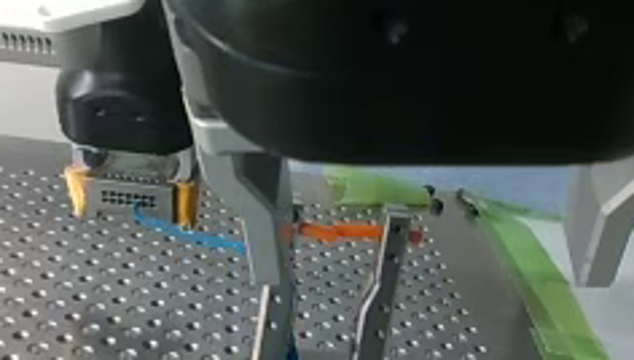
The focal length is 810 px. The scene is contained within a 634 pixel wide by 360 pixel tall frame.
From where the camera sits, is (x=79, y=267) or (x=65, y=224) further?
(x=65, y=224)

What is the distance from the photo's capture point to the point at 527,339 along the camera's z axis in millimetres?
470

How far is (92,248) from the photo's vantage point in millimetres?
499

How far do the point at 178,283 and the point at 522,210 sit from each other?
338mm

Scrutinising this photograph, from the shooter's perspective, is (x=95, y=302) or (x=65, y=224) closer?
(x=95, y=302)

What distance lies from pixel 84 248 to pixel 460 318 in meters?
0.229

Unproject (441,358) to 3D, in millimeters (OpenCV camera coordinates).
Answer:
(68, 98, 438)

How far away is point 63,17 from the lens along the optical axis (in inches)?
11.50

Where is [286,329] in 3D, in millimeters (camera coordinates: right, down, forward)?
(-7, 35, 189)

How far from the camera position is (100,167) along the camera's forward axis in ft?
1.422

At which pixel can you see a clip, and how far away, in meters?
(372, 326), 0.188 meters

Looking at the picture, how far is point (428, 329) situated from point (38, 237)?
238 millimetres

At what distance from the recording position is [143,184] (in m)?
0.431

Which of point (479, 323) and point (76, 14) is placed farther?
point (479, 323)

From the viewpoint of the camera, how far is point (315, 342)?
17.08 inches

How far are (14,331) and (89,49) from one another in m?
0.166

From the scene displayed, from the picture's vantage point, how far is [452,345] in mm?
453

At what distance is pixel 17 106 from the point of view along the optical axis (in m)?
0.694
